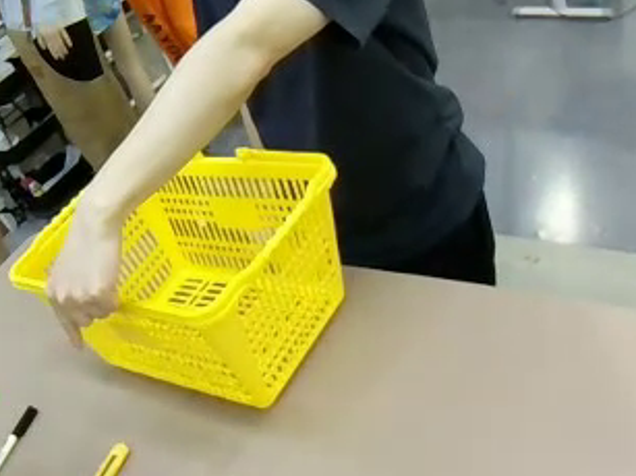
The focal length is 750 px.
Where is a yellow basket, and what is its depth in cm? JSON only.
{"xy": [255, 307], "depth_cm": 74.1}
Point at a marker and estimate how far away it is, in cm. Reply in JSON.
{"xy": [30, 414], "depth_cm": 98.2}
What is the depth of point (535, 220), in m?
2.243
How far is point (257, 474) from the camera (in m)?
0.772
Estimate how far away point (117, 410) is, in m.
0.928
